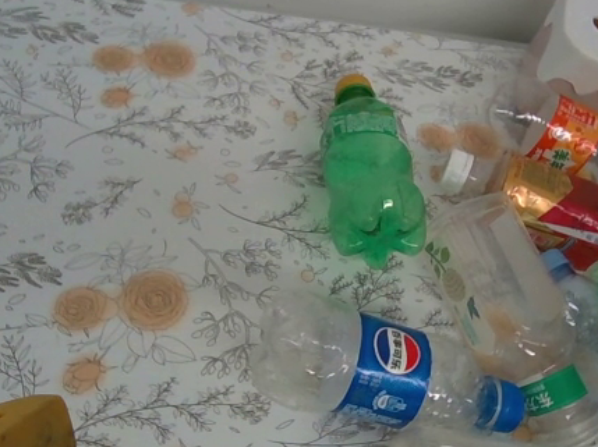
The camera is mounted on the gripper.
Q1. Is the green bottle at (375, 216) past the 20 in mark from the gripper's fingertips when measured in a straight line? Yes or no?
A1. No

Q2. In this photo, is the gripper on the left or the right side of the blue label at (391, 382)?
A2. left

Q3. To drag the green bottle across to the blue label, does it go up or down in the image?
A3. down

